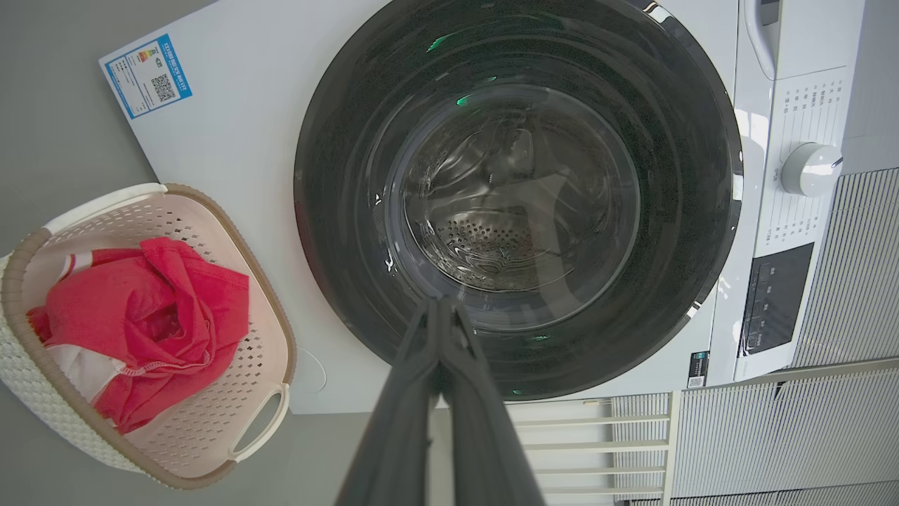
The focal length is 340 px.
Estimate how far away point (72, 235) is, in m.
0.26
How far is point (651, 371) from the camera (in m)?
0.43
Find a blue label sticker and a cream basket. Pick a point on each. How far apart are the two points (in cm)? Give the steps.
Blue label sticker: at (145, 71), depth ≈ 36.3 cm
Cream basket: at (179, 448), depth ≈ 34.4 cm
Difference in the image plane ≈ 41.6 cm
Depth difference = 36.3 - 34.4 = 1.9 cm
Total distance = √(difference in the image plane² + depth difference²) = √(41.6² + 1.9²) = 41.6 cm
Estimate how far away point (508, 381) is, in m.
0.42
